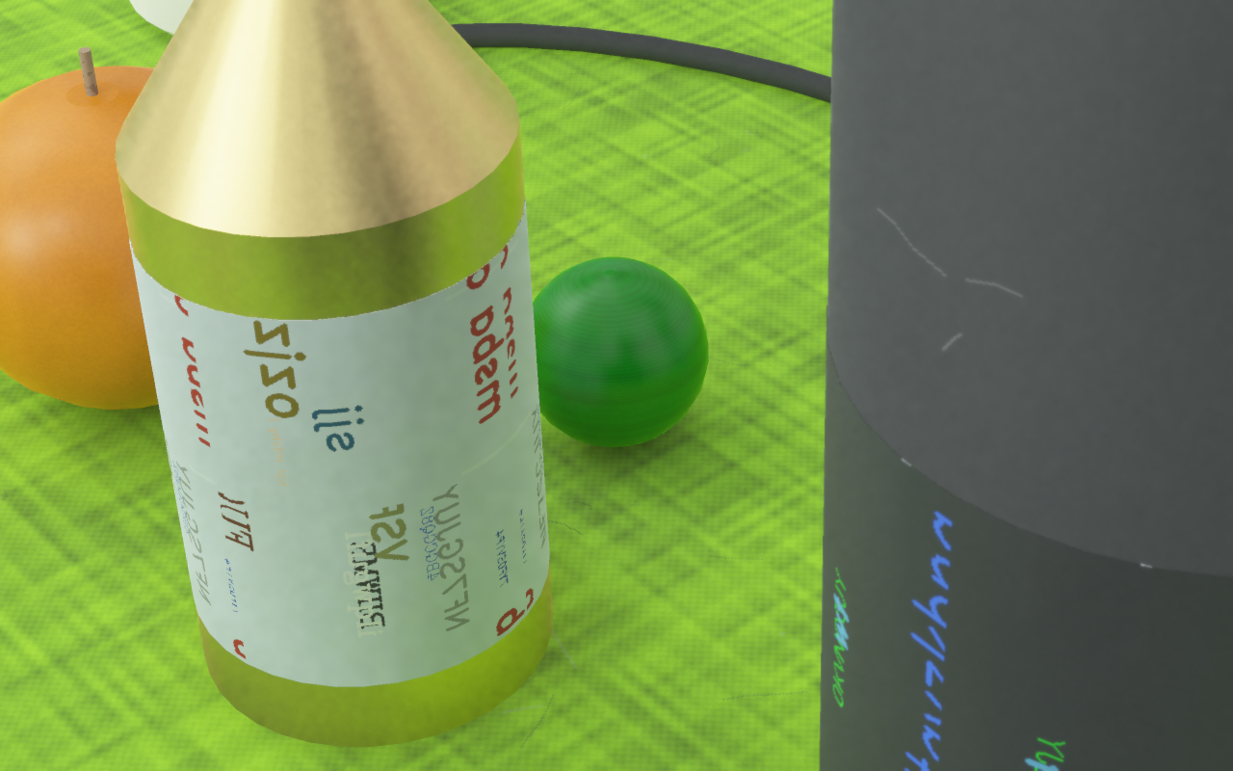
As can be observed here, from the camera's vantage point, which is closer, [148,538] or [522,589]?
[522,589]

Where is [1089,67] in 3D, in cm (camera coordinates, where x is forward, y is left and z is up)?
(21.6, -4.2, 2.8)

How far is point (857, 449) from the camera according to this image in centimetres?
26.8

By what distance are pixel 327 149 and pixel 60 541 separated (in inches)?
5.97

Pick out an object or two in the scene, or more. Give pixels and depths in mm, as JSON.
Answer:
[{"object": "ball", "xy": [617, 352], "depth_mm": 493}]

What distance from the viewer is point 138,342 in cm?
50.0

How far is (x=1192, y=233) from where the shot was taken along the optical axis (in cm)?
22.0

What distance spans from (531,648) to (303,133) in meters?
0.121

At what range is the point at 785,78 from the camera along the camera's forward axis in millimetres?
638

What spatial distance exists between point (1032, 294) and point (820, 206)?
36.4cm

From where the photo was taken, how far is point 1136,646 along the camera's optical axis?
0.249 metres

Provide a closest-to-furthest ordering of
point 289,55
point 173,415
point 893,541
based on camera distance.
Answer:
point 893,541 < point 289,55 < point 173,415

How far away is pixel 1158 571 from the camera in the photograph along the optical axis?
0.796ft

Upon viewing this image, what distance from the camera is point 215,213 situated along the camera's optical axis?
386mm

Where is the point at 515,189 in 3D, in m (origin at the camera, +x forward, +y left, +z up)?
(0.409, 0.017, 0.033)

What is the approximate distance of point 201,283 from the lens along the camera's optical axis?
394mm

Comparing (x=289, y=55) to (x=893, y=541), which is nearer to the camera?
(x=893, y=541)

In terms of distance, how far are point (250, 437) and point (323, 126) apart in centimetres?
5.8
